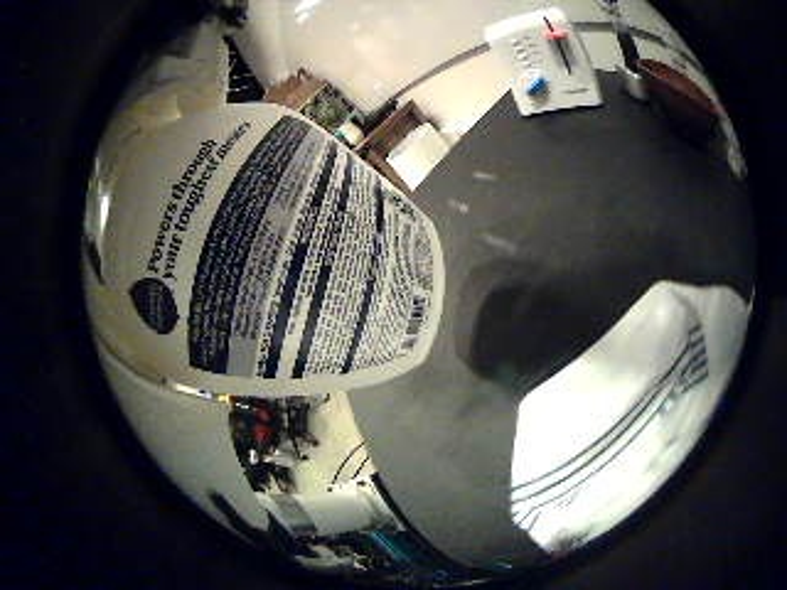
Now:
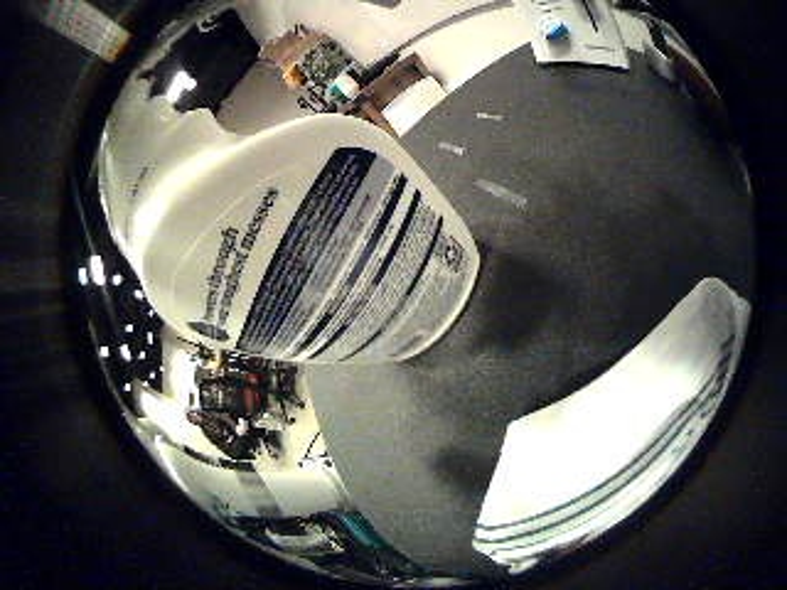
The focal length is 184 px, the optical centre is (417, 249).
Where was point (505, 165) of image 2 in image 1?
[499, 220]
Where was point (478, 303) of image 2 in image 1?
[488, 321]
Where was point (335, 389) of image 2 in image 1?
[379, 403]
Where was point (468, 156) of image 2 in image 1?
[471, 212]
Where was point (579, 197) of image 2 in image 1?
[552, 240]
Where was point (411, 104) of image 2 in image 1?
[414, 154]
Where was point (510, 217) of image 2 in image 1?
[505, 259]
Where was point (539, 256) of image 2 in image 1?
[526, 285]
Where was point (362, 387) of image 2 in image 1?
[405, 396]
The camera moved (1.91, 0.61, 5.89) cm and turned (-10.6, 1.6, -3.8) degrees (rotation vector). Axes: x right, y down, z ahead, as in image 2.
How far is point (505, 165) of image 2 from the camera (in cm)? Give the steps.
Same point in image 1: (499, 220)
Lens distortion: too large to triangulate
Depth by eye ≈ 14.4 cm
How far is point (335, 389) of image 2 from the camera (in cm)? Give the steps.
Same point in image 1: (379, 403)
Lens distortion: too large to triangulate
Depth by eye ≈ 14.3 cm
